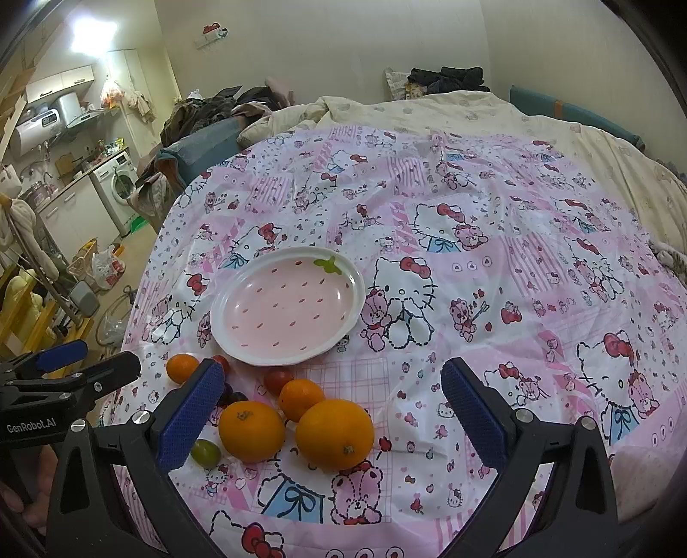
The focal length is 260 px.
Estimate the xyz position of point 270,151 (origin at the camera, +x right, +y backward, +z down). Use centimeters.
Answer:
(-17.9, -67.0, -38.1)

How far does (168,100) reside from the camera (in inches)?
86.51

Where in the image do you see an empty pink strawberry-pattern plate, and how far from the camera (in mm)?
(288, 307), 346 mm

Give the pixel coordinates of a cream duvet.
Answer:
(558, 129)

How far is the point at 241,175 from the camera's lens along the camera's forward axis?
0.585m

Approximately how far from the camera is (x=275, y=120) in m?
0.844

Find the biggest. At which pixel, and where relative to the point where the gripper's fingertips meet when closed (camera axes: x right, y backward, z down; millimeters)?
[334, 434], offset (0, -46, 74)

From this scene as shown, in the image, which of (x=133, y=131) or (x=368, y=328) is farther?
(x=133, y=131)

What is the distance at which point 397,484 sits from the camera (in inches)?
6.33

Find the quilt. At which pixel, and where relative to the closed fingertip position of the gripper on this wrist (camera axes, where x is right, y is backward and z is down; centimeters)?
(494,279), offset (20.5, -16.5, -4.4)

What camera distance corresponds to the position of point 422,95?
1.130 m

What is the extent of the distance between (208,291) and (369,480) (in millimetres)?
326

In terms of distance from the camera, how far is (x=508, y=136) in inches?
26.24

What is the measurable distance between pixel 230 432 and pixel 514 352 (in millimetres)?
289

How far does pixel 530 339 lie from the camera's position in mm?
232

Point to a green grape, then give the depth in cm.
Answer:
[206, 452], 19.2 cm

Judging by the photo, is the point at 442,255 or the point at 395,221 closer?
the point at 442,255

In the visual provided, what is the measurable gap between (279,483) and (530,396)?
0.244m

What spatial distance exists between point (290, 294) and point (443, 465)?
280 mm

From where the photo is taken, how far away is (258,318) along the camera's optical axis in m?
0.339

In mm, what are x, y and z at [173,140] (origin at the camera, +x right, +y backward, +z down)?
(-614, -771, -560)

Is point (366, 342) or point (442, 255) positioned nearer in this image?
point (366, 342)
